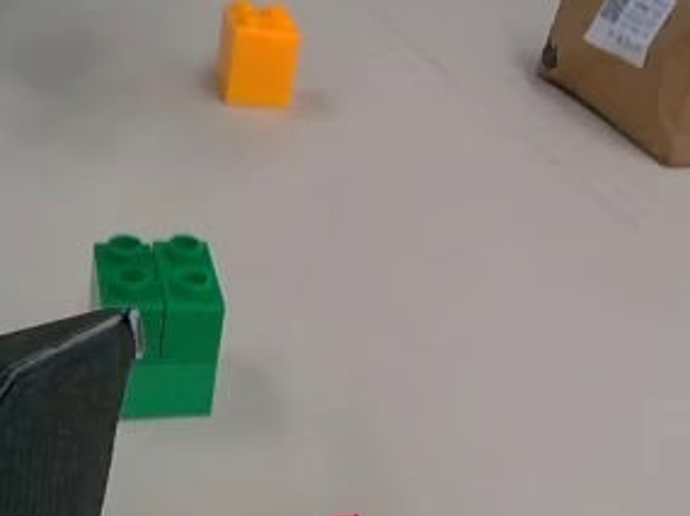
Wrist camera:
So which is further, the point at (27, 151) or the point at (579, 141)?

The point at (579, 141).

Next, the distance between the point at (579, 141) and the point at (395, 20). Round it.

Roughly 17 centimetres.

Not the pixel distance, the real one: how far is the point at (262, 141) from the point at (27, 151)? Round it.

Roughly 10 centimetres.

